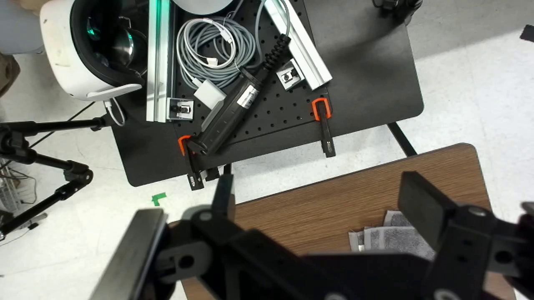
Taking depth into account, the black tabletop at pixel (371, 79) and the wooden tabletop at pixel (292, 216) are 30.8 cm apart.
The estimated width of the white adapter at pixel (210, 94) is 4.5 cm.
The black tripod at pixel (19, 152) lies at roughly 48.1 cm from the camera.
